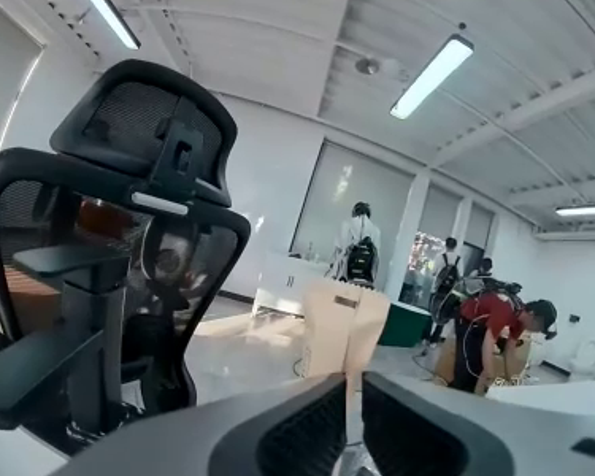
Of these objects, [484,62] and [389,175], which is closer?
[484,62]

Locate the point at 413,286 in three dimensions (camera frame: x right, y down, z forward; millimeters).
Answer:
(1828, 772, 3451)

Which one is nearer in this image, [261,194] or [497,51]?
[497,51]

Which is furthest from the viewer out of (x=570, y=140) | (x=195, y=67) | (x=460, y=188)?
(x=460, y=188)

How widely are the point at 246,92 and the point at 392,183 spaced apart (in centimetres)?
253.3

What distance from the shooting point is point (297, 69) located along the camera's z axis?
254.4cm

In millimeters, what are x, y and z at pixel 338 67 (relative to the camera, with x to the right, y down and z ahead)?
(355, -1848, 2295)

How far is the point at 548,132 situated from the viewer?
5.182 feet

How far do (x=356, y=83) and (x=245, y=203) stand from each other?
2022 millimetres

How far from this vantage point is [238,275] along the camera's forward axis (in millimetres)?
3225

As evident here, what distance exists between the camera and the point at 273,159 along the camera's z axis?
130.72 inches

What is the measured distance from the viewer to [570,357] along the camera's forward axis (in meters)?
2.038

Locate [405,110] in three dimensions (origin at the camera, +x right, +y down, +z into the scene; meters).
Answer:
(1.013, -1.313, 2.092)

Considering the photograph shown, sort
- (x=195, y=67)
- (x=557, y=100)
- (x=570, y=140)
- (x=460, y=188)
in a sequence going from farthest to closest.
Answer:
1. (x=460, y=188)
2. (x=195, y=67)
3. (x=570, y=140)
4. (x=557, y=100)

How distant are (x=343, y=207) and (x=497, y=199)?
2759mm

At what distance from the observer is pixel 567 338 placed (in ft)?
7.324

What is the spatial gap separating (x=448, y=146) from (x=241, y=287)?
3.431m

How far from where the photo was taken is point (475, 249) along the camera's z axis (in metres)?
3.347

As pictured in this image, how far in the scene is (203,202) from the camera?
0.434 meters

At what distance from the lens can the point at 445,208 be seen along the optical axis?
347.9 cm

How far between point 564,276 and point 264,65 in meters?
5.863

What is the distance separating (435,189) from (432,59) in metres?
2.530

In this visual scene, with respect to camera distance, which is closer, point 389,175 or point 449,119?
point 449,119
